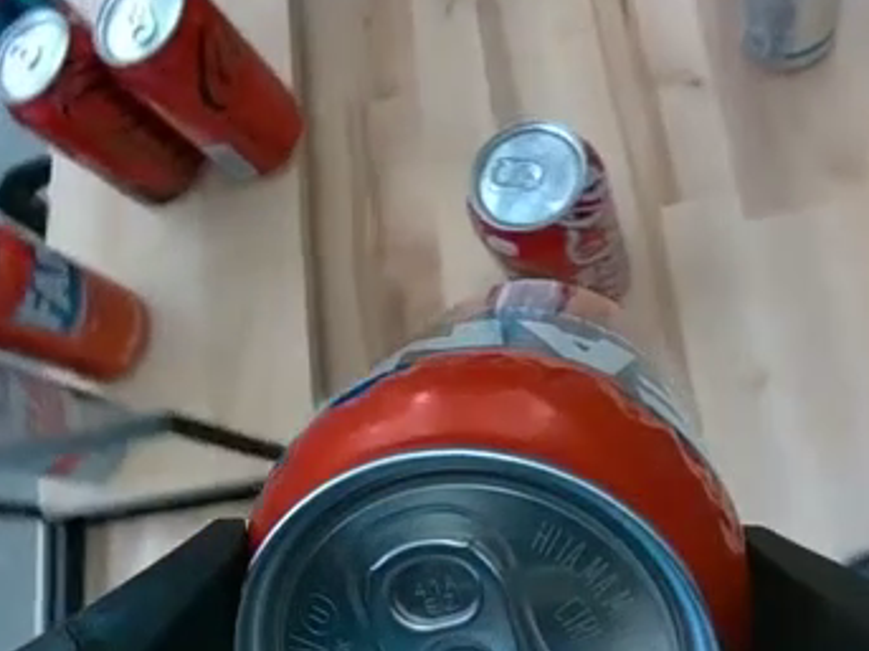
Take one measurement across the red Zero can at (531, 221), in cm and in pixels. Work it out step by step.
True size ≈ 6.1 cm
Edges: (479, 236), (611, 201)
Size in pixels = √((611 - 479)² + (236 - 201)²) = 137 px
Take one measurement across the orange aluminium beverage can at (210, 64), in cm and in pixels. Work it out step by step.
True size ≈ 6.0 cm
Edges: (162, 113), (243, 33)
Size in pixels = √((243 - 162)² + (113 - 33)²) = 114 px
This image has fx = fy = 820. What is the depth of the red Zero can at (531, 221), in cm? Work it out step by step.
Depth = focal length · true size / size in pixels = 820 · 6.1 / 137 = 36.5 cm
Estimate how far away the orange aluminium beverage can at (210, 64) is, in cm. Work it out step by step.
Depth = focal length · true size / size in pixels = 820 · 6.0 / 114 = 43.2 cm
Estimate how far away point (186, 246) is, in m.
0.52
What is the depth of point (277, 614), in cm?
9.3
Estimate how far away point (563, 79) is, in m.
0.51
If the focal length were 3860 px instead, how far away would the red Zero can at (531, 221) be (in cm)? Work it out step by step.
Depth = focal length · true size / size in pixels = 3860 · 6.1 / 137 = 171.9 cm
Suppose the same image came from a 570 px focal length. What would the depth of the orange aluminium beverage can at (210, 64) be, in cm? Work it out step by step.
Depth = focal length · true size / size in pixels = 570 · 6.0 / 114 = 30.0 cm
